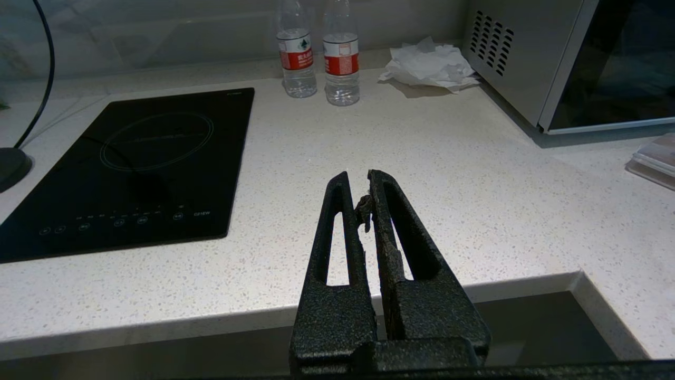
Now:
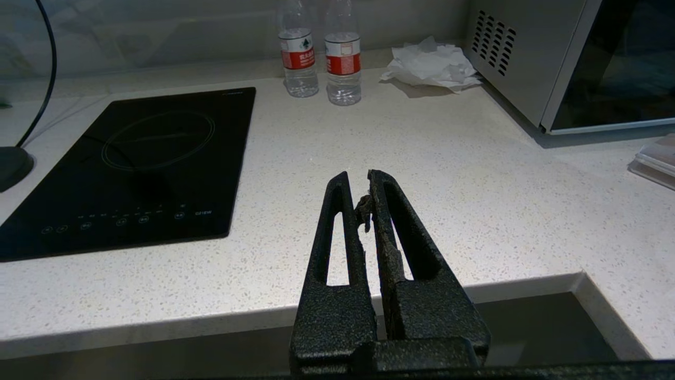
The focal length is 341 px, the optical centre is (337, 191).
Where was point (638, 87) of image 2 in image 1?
[635, 86]
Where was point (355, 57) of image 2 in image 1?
[353, 57]
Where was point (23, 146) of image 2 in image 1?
[21, 148]
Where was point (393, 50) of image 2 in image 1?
[391, 51]
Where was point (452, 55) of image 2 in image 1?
[450, 55]
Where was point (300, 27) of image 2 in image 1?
[299, 28]
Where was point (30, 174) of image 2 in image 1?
[28, 175]
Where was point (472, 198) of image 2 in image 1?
[470, 197]
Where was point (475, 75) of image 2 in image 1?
[474, 75]
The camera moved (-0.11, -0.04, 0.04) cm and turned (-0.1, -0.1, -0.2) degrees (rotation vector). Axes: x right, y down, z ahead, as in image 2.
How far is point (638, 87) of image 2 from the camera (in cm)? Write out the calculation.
In image 1: (635, 86)
Lens distortion: small
Corrected for the turn = (635, 86) rotated by (0.1, 0.1, 0.2) degrees = (637, 86)
Parallax in x = 637 - 638 = -1 px, too small to triangulate
Depth ~ 47.6 cm
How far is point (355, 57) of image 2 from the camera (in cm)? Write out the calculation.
In image 1: (353, 57)
Lens distortion: small
Corrected for the turn = (353, 57) rotated by (0.1, 0.1, 0.2) degrees = (354, 56)
Parallax in x = 354 - 355 = -1 px, too small to triangulate
Depth ~ 62.6 cm
